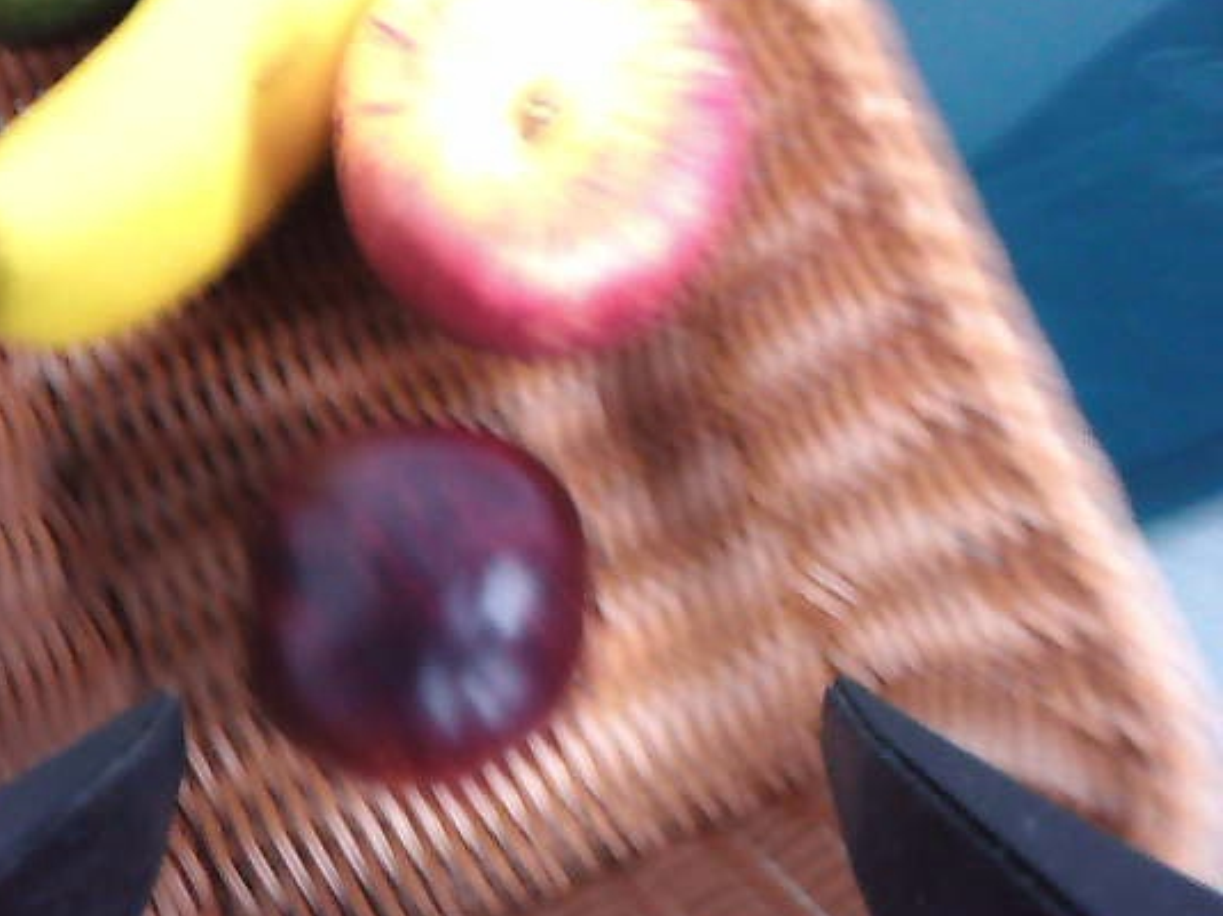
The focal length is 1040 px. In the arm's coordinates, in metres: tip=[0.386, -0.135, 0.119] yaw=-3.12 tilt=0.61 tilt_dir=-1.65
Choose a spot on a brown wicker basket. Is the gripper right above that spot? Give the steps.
Brown wicker basket: at (839, 470)
Spot straight below the gripper: (501, 719)
Gap right in the picture ≈ 0.067 m
Gap up in the picture ≈ 0.047 m
Picture right, in the arm's axes = (cos(yaw), sin(yaw)) = (cos(-3.12), sin(-3.12)) = (-1.000, -0.022)
Picture up, in the arm's axes = (-sin(yaw), cos(yaw)) = (0.022, -1.000)
Move = gap right × picture right + gap up × picture up = 0.067 × (-1.000, -0.022) + 0.047 × (0.022, -1.000) = (-0.066, -0.048) m
Target = tip + move = (0.386, -0.135) + (-0.066, -0.048) = (0.320, -0.183) m
Length of the move = √((-0.066)² + (-0.048)²) = 0.082 m
Lined up (within 0.02 m)? 0.082 ≥ 0.02, so no
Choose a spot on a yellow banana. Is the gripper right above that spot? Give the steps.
Yellow banana: at (127, 188)
Spot straight below the gripper: (501, 719)
Gap right in the picture ≈ -0.058 m
Gap up in the picture ≈ 0.081 m
Picture right, in the arm's axes = (cos(yaw), sin(yaw)) = (cos(-3.12), sin(-3.12)) = (-1.000, -0.022)
Picture up, in the arm's axes = (-sin(yaw), cos(yaw)) = (0.022, -1.000)
Move = gap right × picture right + gap up × picture up = -0.058 × (-1.000, -0.022) + 0.081 × (0.022, -1.000) = (0.060, -0.080) m
Target = tip + move = (0.386, -0.135) + (0.060, -0.080) = (0.446, -0.215) m
Length of the move = √(0.060² + (-0.080)²) = 0.100 m
Lined up (within 0.02 m)? 0.100 ≥ 0.02, so no
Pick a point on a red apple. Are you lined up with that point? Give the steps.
Red apple: at (543, 120)
Spot straight below the gripper: (501, 719)
Gap right in the picture ≈ 0.006 m
Gap up in the picture ≈ 0.090 m
Picture right, in the arm's axes = (cos(yaw), sin(yaw)) = (cos(-3.12), sin(-3.12)) = (-1.000, -0.022)
Picture up, in the arm's axes = (-sin(yaw), cos(yaw)) = (0.022, -1.000)
Move = gap right × picture right + gap up × picture up = 0.006 × (-1.000, -0.022) + 0.090 × (0.022, -1.000) = (-0.004, -0.090) m
Target = tip + move = (0.386, -0.135) + (-0.004, -0.090) = (0.382, -0.225) m
Length of the move = √((-0.004)² + (-0.090)²) = 0.090 m
Lined up (within 0.02 m)? 0.090 ≥ 0.02, so no
